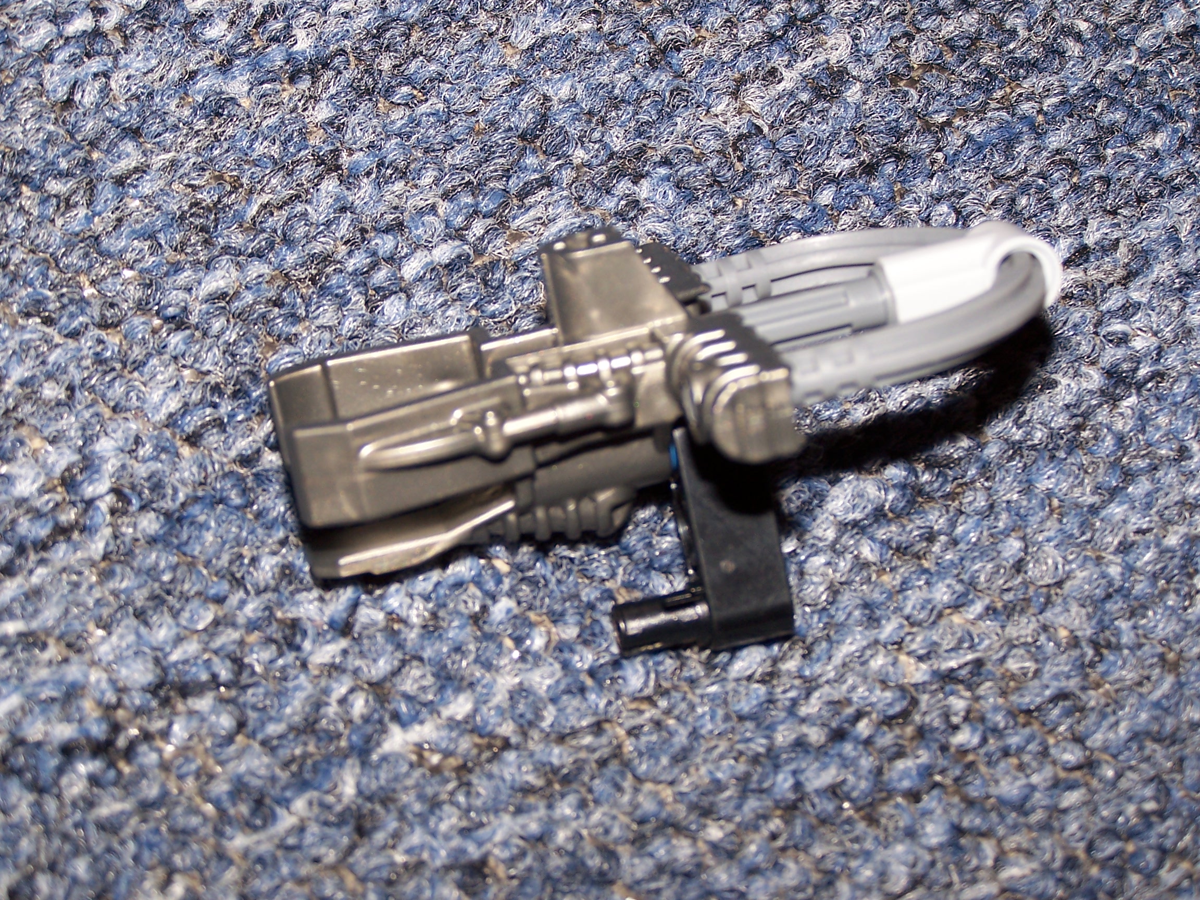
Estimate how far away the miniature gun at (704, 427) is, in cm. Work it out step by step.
Edges: (271, 380), (967, 361)
True size ≈ 6.4 cm
Apparent size = √((967 - 271)² + (380 - 361)²) = 696 px
Focal length ≈ 2840 px
Distance from the camera = focal length · true size / apparent size = 2840 · 6.4 / 696 = 26.1 cm
